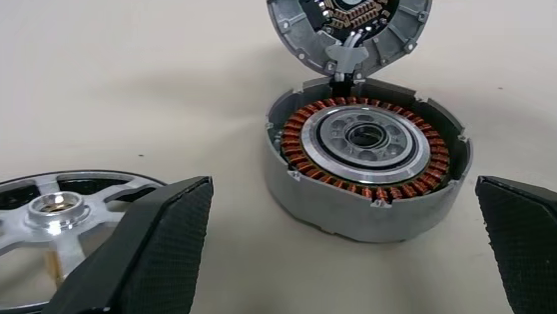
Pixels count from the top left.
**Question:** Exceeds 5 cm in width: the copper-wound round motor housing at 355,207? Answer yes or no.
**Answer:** Yes

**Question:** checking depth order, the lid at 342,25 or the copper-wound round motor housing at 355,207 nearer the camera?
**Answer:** The copper-wound round motor housing

